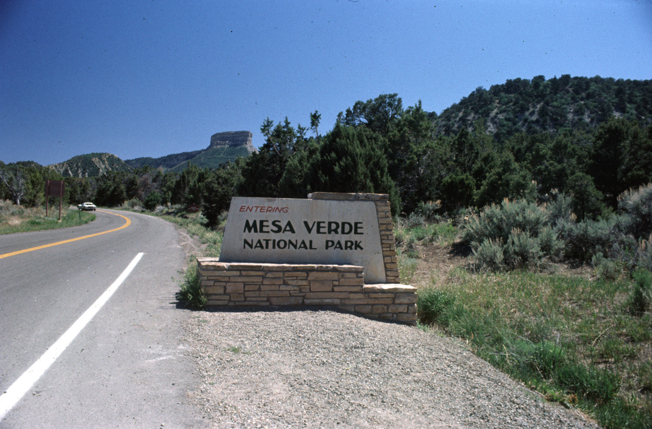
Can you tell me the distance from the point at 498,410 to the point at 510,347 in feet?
6.42

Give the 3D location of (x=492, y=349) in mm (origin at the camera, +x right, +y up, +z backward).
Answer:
(2191, -1776, -5031)

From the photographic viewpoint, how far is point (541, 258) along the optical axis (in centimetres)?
1010

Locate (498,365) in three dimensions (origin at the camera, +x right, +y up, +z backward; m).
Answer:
(2.07, -1.81, -4.58)

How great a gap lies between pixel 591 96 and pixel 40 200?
8994 cm

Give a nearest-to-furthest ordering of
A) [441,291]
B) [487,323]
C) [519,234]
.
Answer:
[487,323], [441,291], [519,234]

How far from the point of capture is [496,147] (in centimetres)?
4934

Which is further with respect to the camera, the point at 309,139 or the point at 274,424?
the point at 309,139

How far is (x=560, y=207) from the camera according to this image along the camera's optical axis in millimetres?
12492

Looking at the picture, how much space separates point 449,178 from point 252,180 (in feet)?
46.0

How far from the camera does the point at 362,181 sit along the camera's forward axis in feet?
55.5

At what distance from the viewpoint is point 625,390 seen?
13.7 feet

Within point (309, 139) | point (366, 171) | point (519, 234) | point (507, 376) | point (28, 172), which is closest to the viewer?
point (507, 376)

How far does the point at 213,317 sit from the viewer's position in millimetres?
5219

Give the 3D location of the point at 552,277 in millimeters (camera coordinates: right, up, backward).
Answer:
(4849, -1358, -8203)

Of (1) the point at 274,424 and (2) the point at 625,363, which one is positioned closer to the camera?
(1) the point at 274,424

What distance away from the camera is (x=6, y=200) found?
3675 cm

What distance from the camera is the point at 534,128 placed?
6875 cm

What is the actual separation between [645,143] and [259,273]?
29.8m

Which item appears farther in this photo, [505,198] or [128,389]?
[505,198]

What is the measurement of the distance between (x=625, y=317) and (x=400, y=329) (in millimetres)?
3446

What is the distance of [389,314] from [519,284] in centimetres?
354

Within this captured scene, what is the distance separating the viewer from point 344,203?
646cm
